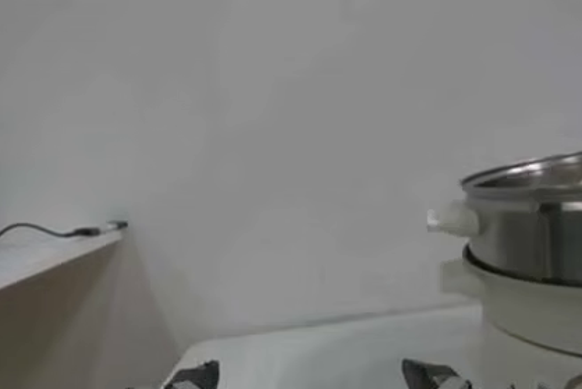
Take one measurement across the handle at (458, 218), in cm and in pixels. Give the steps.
Real span ~ 4.5 cm
Opposite edges: (428, 218), (478, 218)
Span in the image = 478 - 428 = 50 px
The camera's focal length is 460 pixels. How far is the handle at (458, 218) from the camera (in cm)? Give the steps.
Depth = focal length * real span / span in the image = 460 * 4.5 / 50 = 41.4 cm
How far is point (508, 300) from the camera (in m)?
0.385
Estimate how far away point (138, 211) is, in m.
0.757
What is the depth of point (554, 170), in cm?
51.1
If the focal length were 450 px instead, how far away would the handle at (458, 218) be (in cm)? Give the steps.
Depth = focal length * real span / span in the image = 450 * 4.5 / 50 = 40.5 cm
